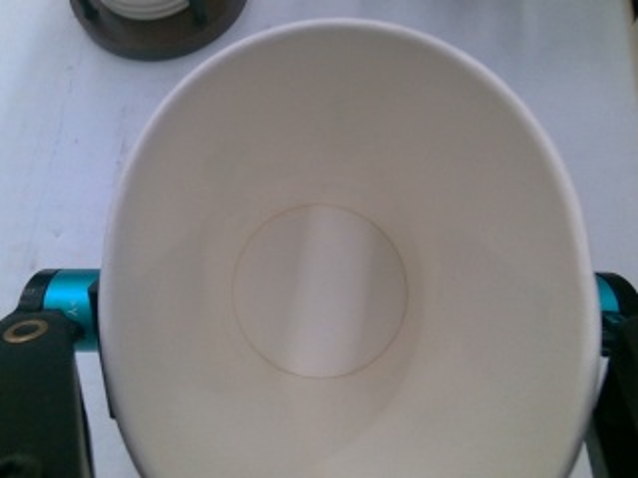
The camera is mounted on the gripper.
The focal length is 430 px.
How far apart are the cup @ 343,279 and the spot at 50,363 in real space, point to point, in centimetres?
7.6 cm

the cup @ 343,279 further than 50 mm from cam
yes

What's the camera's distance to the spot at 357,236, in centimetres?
12.1 cm

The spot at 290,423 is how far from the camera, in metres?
0.095 m

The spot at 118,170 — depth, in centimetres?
21.9 cm

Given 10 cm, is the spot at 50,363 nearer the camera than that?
yes

